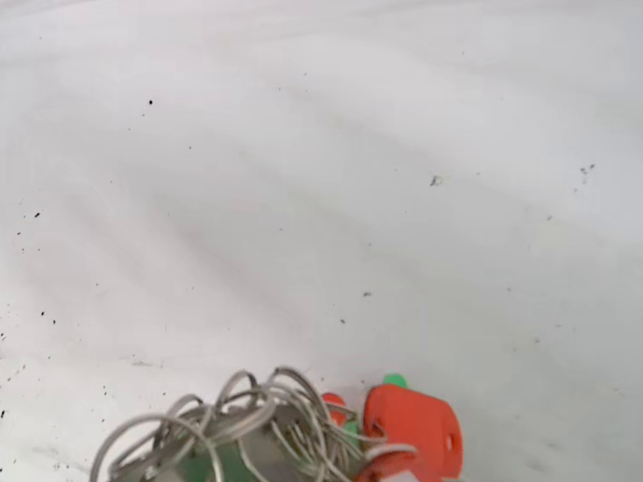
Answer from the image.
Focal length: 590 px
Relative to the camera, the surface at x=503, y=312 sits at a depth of 23 cm.
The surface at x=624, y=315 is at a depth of 22 cm.
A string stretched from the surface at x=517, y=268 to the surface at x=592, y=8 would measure 11 cm.
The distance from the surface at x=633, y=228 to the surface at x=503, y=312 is 5 cm.
